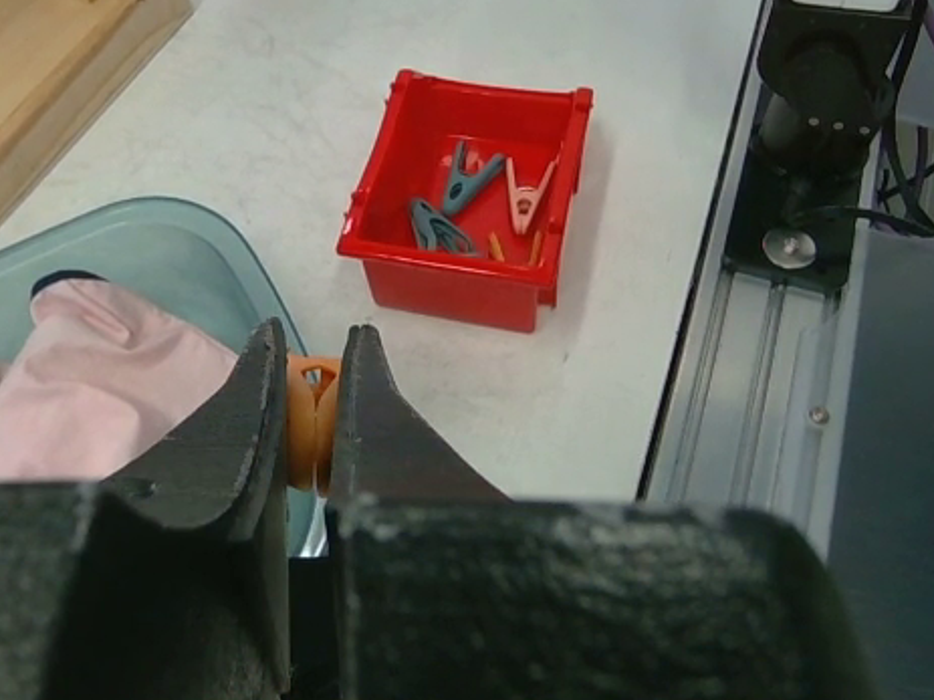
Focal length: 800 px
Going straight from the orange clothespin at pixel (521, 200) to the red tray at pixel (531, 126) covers 2.3 inches.
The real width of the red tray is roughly 4.6 inches.
